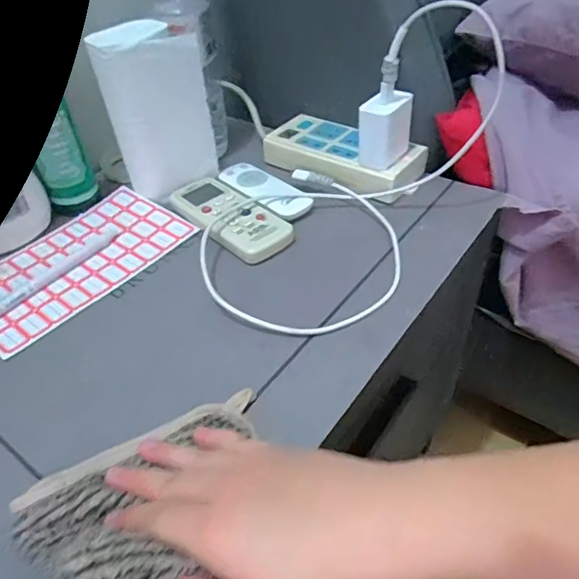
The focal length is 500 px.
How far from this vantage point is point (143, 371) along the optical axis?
37.7cm

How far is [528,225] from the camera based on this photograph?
0.484m

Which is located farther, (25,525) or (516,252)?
(516,252)

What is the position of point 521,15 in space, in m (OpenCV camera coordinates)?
(0.239, -0.282, 0.518)

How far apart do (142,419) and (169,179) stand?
0.821 ft

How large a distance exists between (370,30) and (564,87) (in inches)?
8.80

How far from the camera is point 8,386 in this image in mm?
358

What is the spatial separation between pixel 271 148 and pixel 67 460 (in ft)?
1.186

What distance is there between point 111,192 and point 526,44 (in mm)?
472

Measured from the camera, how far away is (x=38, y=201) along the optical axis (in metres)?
0.486

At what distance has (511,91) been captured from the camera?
0.541 m

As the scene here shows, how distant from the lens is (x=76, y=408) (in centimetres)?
35.2

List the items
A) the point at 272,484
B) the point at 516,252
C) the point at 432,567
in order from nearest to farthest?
the point at 432,567 < the point at 272,484 < the point at 516,252

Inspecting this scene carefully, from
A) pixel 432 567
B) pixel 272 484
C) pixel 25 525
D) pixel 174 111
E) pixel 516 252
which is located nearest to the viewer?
pixel 432 567

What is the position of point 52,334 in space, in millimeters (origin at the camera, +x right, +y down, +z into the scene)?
(-184, 35, 391)

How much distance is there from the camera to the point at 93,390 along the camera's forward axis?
36.3 cm

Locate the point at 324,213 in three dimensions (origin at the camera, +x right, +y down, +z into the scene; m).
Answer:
(0.034, -0.073, 0.485)

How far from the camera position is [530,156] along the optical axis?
50.9 centimetres

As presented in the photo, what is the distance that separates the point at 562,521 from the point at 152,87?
0.429 m

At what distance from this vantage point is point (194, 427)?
0.311 meters

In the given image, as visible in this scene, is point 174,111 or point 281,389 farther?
point 174,111

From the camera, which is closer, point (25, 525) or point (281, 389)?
point (25, 525)

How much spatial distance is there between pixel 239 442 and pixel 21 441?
151mm
